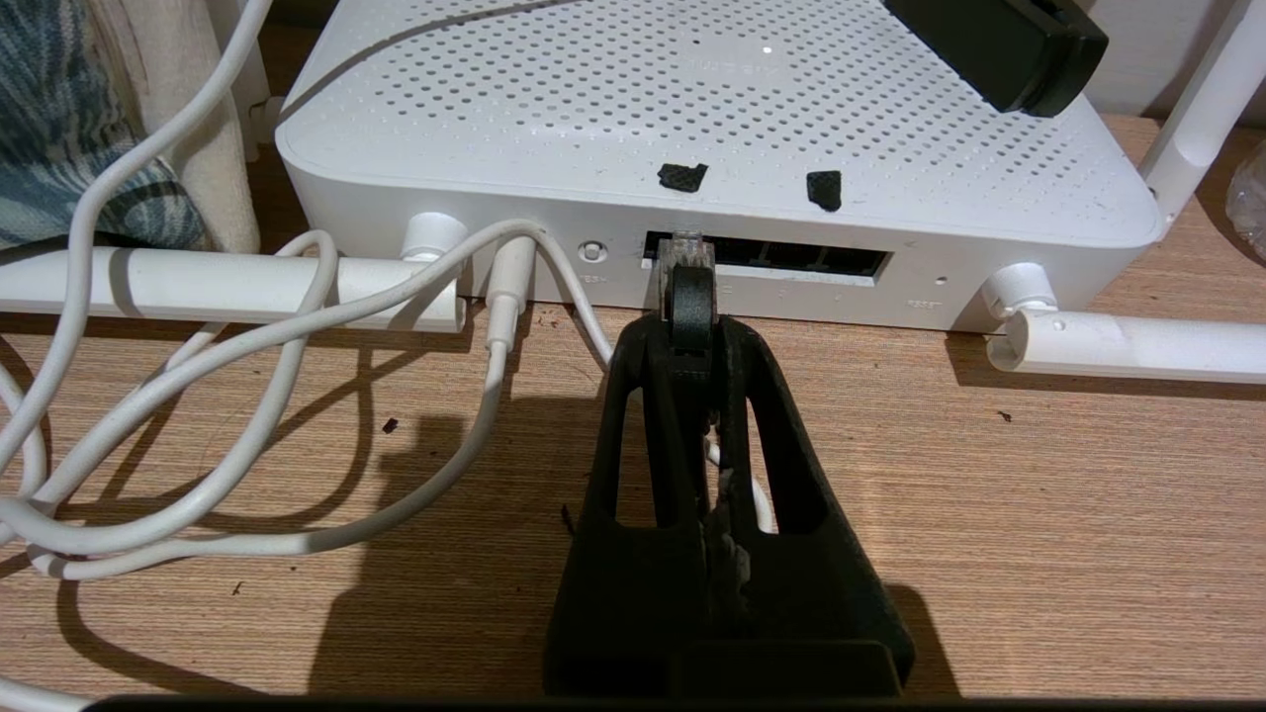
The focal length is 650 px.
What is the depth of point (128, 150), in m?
0.128
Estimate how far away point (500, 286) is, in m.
0.126
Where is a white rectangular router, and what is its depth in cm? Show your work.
Pixel: (477, 115)
Edges: (284, 119), (1142, 181)
Span in the image = √((1142 - 284)² + (181 - 119)²) = 860 px
Actual span ≈ 19.6 cm
Depth = focal length · actual span / span in the image = 650 · 19.6 / 860 = 14.8 cm
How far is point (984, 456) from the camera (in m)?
0.147
